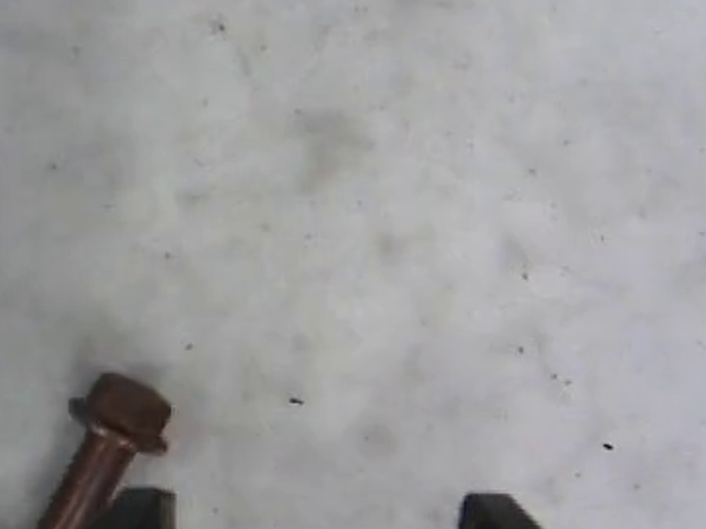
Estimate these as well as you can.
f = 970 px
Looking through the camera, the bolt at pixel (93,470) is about 17.6 cm away.
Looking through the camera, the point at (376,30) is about 20.4 cm away.
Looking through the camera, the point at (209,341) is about 19.4 cm away.
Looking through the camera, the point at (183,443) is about 19.2 cm away.
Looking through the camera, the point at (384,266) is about 20.4 cm away.
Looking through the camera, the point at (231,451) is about 19.4 cm away.
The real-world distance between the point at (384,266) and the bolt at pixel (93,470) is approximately 7.2 cm.
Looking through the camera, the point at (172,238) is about 19.3 cm away.
